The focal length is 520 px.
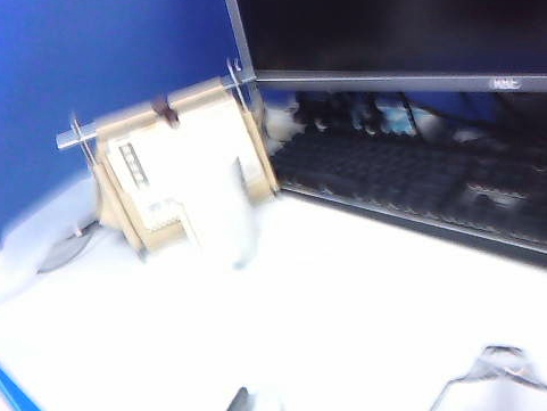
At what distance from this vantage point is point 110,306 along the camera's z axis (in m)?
0.563

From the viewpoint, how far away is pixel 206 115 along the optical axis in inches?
25.38

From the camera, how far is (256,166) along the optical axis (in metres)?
0.670

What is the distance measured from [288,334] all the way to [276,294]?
0.058 m

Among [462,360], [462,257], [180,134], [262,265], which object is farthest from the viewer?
[180,134]

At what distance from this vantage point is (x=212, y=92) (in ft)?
2.117

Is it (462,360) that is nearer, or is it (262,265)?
(462,360)

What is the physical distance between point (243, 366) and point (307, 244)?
17.0 cm

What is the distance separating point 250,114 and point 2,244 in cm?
36.4

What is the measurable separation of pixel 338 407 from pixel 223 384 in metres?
0.100

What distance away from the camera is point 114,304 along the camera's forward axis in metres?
0.564

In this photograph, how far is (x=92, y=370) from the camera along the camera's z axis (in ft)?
1.596

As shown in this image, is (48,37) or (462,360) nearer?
(462,360)

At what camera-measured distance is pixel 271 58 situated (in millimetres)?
641

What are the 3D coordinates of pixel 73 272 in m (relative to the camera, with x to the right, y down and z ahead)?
(-0.239, 0.080, 0.640)

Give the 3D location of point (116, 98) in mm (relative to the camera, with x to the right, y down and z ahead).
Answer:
(-239, -164, 802)

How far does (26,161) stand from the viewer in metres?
0.729

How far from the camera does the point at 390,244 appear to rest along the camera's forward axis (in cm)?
53.7

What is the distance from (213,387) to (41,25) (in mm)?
535

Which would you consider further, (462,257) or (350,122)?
(350,122)

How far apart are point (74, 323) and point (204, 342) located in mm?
159

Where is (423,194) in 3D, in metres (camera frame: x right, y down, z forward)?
(0.157, -0.012, 0.532)

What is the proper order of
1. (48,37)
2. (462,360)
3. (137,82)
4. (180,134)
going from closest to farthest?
(462,360), (180,134), (48,37), (137,82)
